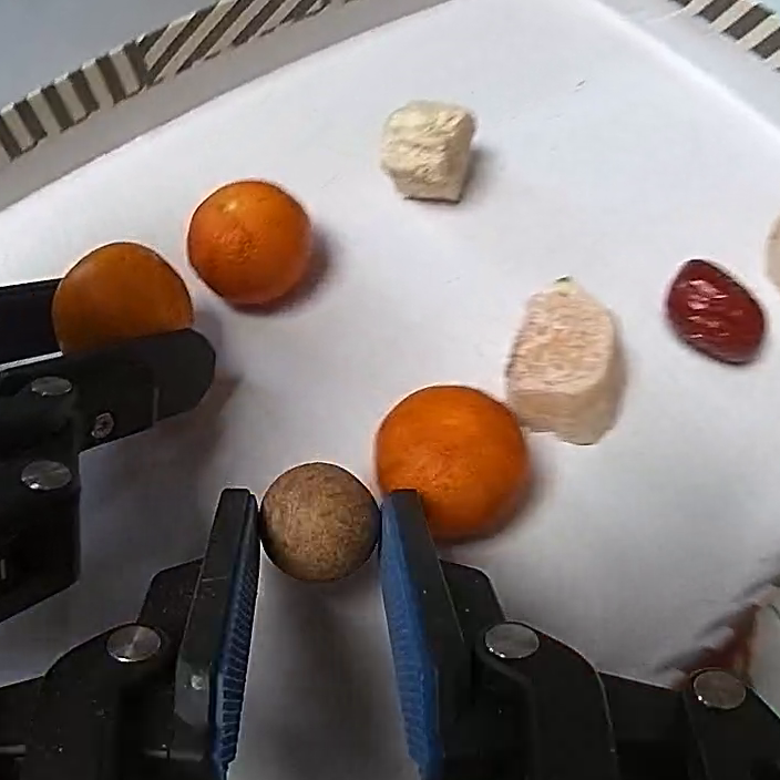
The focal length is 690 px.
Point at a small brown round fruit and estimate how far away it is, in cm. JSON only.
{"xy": [320, 523], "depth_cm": 11.3}
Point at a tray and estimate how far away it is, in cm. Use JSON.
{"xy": [634, 85], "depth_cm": 20.6}
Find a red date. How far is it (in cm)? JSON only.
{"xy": [714, 312], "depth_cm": 13.9}
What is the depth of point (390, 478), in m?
0.13
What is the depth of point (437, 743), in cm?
6.4
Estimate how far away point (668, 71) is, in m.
0.21
